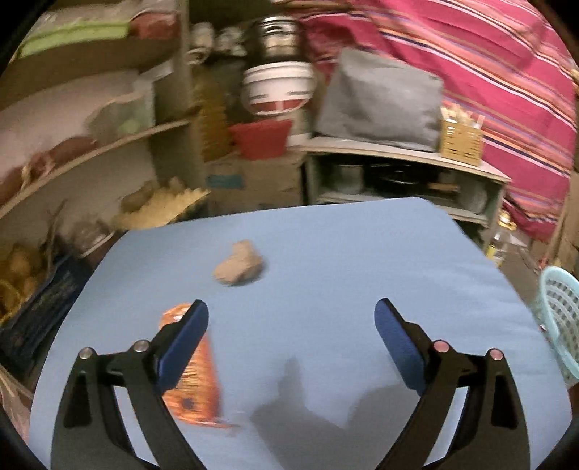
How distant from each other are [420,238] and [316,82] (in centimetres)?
86.6

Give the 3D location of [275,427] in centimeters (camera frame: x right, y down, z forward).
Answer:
(-1.2, 15.9, 13.6)

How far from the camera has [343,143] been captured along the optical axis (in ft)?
2.381

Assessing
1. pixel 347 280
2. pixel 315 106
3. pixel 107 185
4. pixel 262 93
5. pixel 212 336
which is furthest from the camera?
pixel 315 106

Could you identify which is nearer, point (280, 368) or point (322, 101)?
point (280, 368)

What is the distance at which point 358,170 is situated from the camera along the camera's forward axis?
79.2cm

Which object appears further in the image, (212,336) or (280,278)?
(280,278)

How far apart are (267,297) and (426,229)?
302 millimetres

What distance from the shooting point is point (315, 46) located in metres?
0.788

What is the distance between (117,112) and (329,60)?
94.8 centimetres

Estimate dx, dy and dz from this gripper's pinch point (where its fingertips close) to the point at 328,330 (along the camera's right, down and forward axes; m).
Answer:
(0.041, 0.063, 0.088)

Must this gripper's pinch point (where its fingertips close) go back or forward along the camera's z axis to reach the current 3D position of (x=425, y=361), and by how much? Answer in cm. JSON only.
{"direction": "back", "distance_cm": 7.2}

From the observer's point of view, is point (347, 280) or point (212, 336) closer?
point (212, 336)

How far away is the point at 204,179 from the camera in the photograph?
2.435ft

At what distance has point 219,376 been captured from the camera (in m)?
0.180

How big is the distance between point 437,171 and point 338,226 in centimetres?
71.7

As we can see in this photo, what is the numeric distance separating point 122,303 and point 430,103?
0.968m

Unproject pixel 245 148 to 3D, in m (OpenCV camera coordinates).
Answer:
(-0.154, -0.307, 0.712)

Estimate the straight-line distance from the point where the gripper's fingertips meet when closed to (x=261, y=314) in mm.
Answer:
130

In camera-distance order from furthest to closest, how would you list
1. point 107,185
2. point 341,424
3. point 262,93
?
point 262,93 → point 107,185 → point 341,424

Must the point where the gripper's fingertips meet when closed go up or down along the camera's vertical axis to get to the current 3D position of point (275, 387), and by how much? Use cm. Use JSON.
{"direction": "down", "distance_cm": 10.2}

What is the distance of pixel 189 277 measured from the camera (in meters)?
0.302

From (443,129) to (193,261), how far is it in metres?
0.799

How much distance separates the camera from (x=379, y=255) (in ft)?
1.014

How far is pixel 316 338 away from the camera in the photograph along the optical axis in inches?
8.33

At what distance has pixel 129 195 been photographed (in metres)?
0.633

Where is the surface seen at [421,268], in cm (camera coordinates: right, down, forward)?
(18.7, 4.4, 27.6)
